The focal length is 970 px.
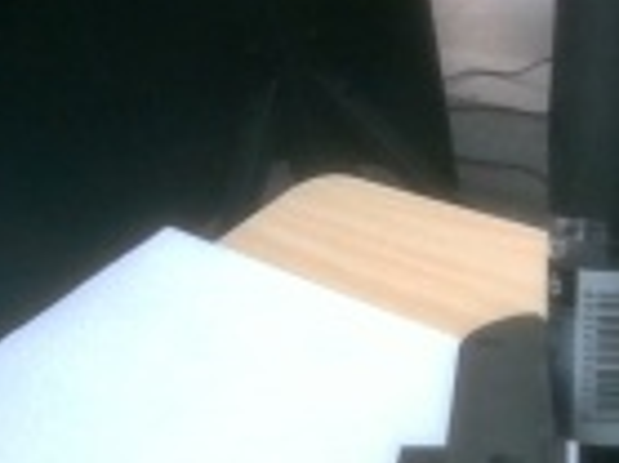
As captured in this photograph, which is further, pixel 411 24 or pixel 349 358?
pixel 411 24

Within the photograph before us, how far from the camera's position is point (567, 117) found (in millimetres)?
91

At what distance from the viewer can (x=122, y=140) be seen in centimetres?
113.3

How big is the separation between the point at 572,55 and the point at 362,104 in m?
1.287

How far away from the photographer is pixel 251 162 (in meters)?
1.310

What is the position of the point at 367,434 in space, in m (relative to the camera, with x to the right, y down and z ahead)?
(0.021, 0.073, 0.344)

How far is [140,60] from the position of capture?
44.82 inches

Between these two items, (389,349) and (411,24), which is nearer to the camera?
(389,349)

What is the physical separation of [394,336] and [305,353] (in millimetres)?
36

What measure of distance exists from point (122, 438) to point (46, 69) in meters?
0.732

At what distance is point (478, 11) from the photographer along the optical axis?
2.366 m

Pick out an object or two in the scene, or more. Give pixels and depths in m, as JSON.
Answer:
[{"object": "pen", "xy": [607, 131], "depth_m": 0.088}]

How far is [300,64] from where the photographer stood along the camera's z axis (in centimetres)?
134.0

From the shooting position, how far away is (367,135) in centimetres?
139.1

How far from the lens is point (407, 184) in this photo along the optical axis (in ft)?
4.696

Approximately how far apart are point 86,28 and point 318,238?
654 millimetres

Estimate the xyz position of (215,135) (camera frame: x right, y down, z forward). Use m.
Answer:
(-0.105, -0.114, 1.248)

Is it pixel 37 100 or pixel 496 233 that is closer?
pixel 496 233
